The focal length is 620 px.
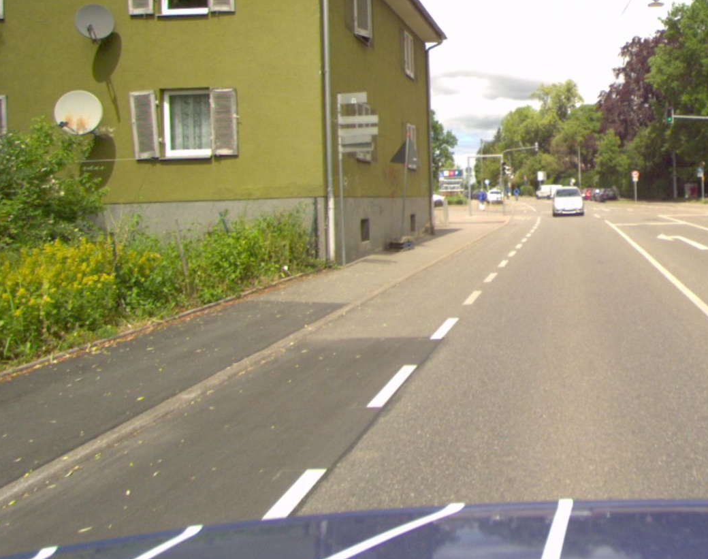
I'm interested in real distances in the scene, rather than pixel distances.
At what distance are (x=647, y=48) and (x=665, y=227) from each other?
5677 cm

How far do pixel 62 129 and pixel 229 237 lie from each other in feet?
15.0

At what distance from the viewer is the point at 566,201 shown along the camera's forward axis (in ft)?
103

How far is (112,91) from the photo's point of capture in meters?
13.6

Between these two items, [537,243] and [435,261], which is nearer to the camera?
[435,261]

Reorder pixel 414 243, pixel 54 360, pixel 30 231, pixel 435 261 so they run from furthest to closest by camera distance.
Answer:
pixel 414 243
pixel 435 261
pixel 30 231
pixel 54 360

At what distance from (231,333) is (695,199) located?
4552cm

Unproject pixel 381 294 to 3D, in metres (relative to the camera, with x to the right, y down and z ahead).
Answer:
(0.52, 0.25, 10.64)

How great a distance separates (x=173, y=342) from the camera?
813 cm

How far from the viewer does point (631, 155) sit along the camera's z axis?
56.3 meters

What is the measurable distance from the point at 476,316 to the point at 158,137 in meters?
7.99

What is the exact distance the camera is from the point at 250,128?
12.8 metres

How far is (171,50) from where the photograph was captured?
43.1 ft

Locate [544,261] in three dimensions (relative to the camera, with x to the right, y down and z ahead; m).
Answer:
(4.11, -0.30, 13.22)

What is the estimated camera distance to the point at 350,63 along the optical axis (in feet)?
45.0

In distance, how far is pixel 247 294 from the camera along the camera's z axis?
1057 cm

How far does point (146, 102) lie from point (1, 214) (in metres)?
4.23

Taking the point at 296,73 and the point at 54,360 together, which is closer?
the point at 54,360

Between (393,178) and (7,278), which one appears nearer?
(7,278)

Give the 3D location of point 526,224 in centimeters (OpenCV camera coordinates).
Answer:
(743, -225, 2658)

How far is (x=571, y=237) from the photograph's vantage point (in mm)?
18599

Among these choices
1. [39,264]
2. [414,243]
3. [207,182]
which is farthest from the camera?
[414,243]

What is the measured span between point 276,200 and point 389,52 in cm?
605
